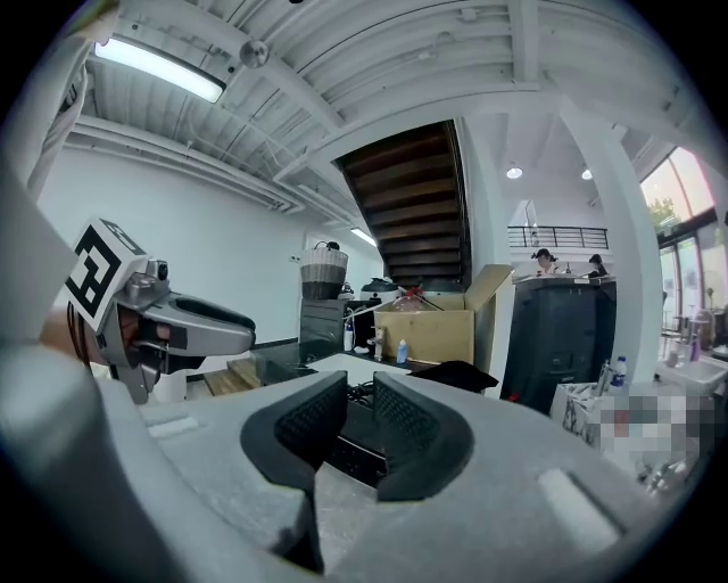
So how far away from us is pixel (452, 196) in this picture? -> Around 1707 millimeters.
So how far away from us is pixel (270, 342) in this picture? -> Around 2514 millimeters.
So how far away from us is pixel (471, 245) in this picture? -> Around 2268 millimeters.
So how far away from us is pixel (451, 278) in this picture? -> Around 2543 millimeters.
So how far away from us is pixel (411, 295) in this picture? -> Around 1283 millimeters.
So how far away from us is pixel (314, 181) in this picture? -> Around 2218 millimeters.
